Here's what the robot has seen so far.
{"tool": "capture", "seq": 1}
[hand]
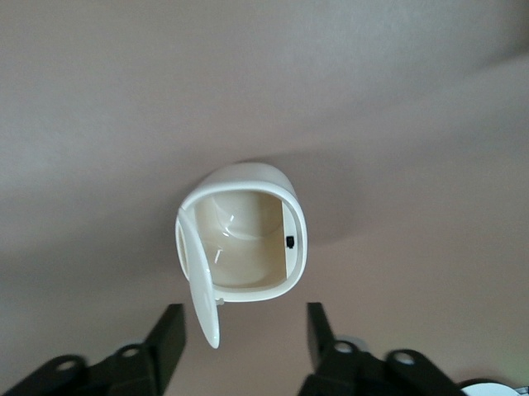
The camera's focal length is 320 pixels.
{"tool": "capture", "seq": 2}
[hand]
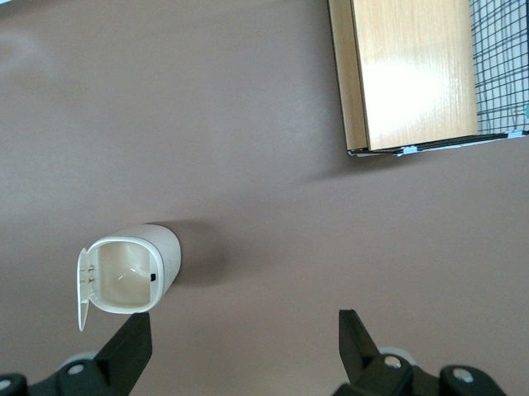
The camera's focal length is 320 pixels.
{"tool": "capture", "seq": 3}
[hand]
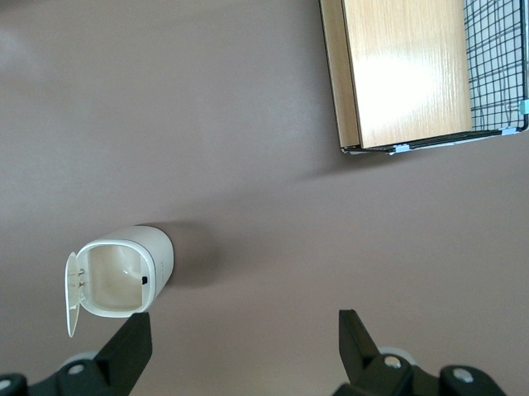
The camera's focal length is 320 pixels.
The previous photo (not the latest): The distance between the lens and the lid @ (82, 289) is 471mm.
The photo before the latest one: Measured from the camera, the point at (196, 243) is 645mm away.
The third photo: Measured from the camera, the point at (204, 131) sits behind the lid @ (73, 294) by 127mm.
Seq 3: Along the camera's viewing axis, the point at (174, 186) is 619mm out.
